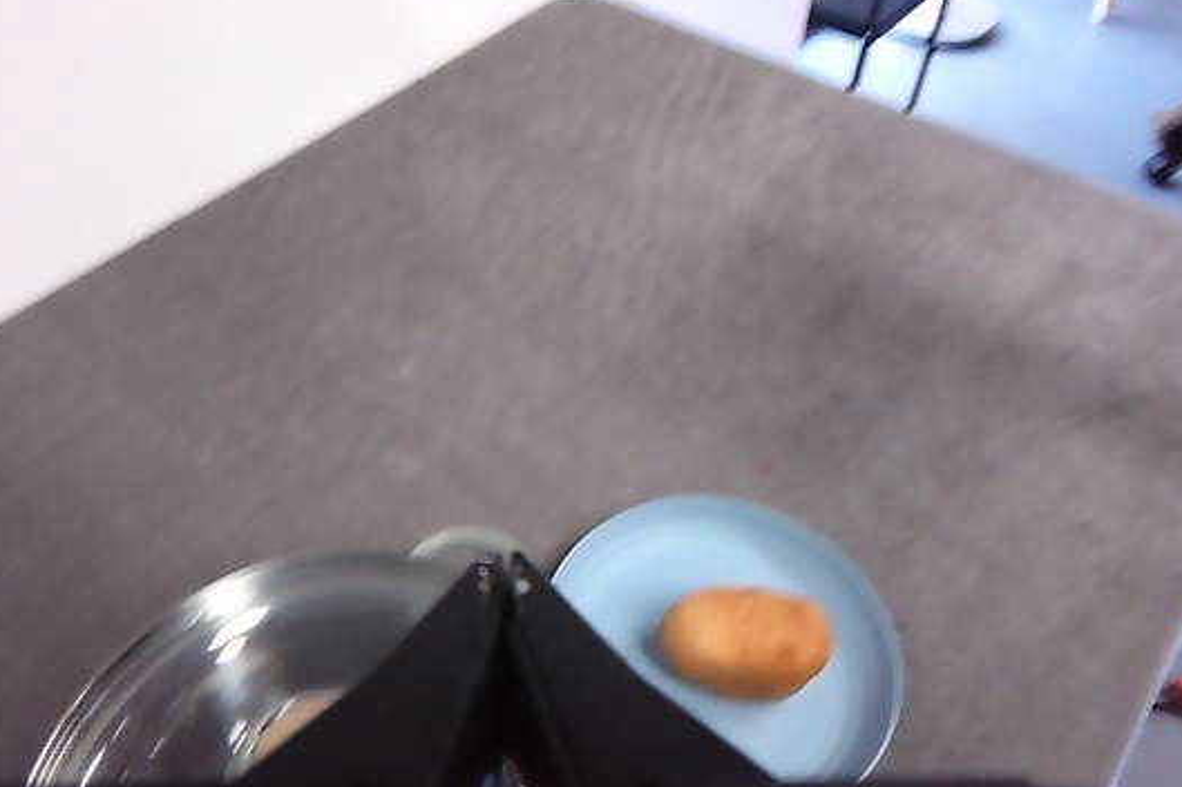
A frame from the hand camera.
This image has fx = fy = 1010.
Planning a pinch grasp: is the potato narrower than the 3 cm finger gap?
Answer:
no
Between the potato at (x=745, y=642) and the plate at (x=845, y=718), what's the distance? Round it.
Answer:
Approximately 7 cm.
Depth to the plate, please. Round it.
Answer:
The depth is 55 cm.
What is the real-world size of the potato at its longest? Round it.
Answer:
Looks like 9 cm.
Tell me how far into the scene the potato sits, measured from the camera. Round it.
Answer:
It's about 54 cm away.
